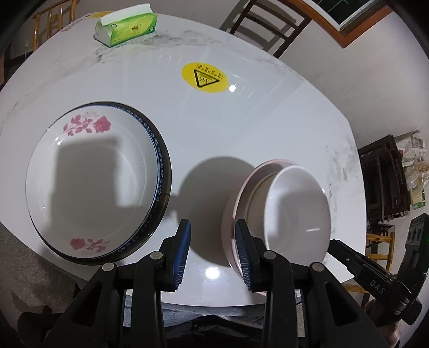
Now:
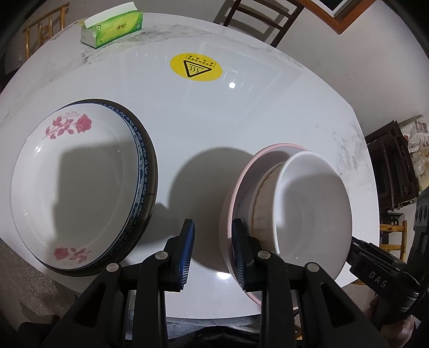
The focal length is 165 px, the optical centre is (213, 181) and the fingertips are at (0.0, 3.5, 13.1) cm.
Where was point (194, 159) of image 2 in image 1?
[200, 166]
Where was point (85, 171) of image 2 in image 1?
[103, 169]
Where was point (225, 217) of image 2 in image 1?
[228, 217]
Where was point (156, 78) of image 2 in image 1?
[168, 85]
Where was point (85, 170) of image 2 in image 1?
[102, 168]
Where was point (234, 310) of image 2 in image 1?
[228, 301]
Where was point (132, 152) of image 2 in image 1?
[149, 157]
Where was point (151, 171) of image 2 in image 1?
[166, 174]
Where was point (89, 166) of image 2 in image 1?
[107, 165]
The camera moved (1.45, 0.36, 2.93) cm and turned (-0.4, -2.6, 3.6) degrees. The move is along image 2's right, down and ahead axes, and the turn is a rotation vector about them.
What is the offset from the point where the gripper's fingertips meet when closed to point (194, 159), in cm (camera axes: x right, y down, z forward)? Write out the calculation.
Match in image 1: (200, 166)
Lens distortion: small
With the camera's turn undone = (200, 166) rotated by (0.4, 2.6, -3.6) degrees = (207, 165)
Disparity in x = 207 - 194 = 13 px
Pixels from centre = 207 - 213 = -6 px
Depth = (focal length * move right - pixels from centre * move ahead) / disparity = (165 * 1.45 - (-6) * 2.93) / 13 = (239.25 - (-17.58)) / 13 = 256.83 / 13 = 19.8 cm
Right of the camera ~ -2.3 cm
Down from the camera ~ -2.8 cm
Offset = (right, down, depth) - fingertips = (-2.3, -2.8, 19.8) - (0.0, 3.5, 13.1) = (-2.3, -6.3, 6.7) cm
Between the fingers? no
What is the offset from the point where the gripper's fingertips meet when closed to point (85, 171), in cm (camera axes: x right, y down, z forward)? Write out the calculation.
Match in image 1: (103, 169)
Lens distortion: too large to triangulate
Depth ~ 14.0 cm
Right of the camera ~ -14.0 cm
Down from the camera ~ -1.2 cm
Offset = (right, down, depth) - fingertips = (-14.0, -1.2, 14.0) - (0.0, 3.5, 13.1) = (-14.0, -4.7, 0.9) cm
Between the fingers? no
